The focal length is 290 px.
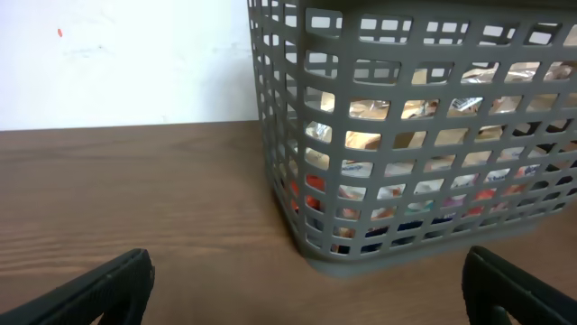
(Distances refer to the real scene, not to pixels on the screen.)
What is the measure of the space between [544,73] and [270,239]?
281 mm

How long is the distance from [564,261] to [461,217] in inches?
6.54

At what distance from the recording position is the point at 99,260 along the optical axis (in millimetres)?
296

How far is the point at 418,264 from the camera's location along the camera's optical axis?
317 mm

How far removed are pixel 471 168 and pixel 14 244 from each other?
1.490ft

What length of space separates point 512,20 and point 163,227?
0.361m

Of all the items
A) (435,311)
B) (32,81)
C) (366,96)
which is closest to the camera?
(366,96)

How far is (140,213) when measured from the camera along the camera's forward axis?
360mm

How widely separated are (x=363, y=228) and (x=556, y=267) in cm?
26.1

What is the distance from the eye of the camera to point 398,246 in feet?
0.937

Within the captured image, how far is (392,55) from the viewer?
0.519 ft

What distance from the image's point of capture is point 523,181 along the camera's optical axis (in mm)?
283

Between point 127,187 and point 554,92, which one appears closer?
point 554,92

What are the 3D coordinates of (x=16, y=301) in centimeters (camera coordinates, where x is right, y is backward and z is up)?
(-24.0, -25.5, -12.1)

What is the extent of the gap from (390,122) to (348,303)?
0.179 meters

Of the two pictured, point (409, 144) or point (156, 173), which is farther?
point (156, 173)

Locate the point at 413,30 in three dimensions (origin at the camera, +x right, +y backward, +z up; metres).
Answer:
(0.064, -0.151, 0.069)

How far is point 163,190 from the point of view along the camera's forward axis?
0.404 meters

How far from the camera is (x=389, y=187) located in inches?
9.13

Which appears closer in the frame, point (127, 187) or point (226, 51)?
point (127, 187)

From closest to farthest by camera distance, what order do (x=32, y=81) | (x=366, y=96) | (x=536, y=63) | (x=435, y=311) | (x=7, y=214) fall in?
(x=366, y=96)
(x=536, y=63)
(x=435, y=311)
(x=7, y=214)
(x=32, y=81)

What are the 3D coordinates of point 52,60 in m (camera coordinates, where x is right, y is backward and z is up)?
(-0.396, -0.481, 0.171)

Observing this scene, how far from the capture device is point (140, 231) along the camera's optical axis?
0.334 m
